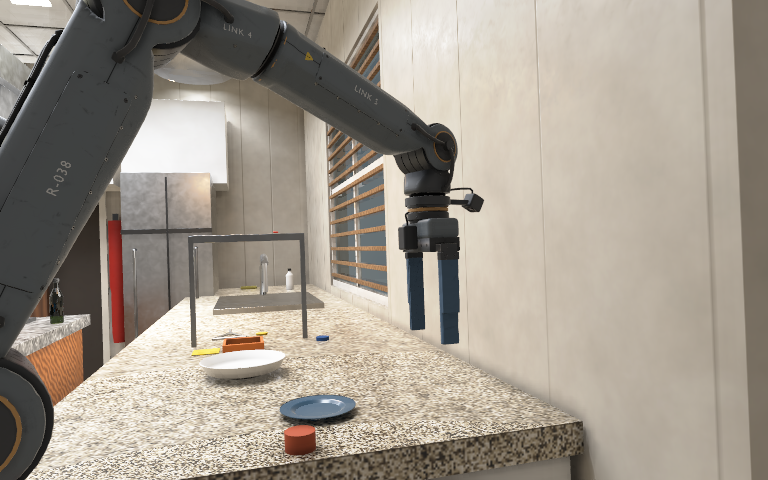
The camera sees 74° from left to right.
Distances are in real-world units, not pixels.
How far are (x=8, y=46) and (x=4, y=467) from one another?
18.007 feet

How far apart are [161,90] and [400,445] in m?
5.237

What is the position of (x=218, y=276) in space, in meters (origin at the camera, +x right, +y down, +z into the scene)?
(-1.742, 0.384, 5.386)

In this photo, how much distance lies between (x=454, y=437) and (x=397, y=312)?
1.382 m

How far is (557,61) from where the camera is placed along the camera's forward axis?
1.144 m

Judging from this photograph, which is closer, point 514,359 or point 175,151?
point 514,359

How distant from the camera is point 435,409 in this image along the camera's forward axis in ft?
3.958

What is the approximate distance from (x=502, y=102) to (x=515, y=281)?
0.484 metres

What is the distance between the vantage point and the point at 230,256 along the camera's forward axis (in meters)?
5.422

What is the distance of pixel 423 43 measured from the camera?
1962 mm

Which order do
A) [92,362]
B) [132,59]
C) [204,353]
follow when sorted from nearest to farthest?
[132,59], [204,353], [92,362]

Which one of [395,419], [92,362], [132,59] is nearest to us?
[132,59]

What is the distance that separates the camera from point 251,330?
247.3 centimetres

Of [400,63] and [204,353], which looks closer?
[204,353]

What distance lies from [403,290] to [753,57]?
66.86 inches

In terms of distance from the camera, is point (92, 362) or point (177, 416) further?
point (92, 362)

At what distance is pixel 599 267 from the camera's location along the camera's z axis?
1.030 metres

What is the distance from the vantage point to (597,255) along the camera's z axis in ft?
3.393

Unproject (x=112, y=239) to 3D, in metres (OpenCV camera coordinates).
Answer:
(-2.653, -0.005, 5.002)

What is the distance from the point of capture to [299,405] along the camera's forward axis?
1246 mm

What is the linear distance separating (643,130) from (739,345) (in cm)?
38.8

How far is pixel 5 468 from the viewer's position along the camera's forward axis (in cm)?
40.5

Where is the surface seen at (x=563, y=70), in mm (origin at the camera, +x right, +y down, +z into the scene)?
(394, -372, 1124)
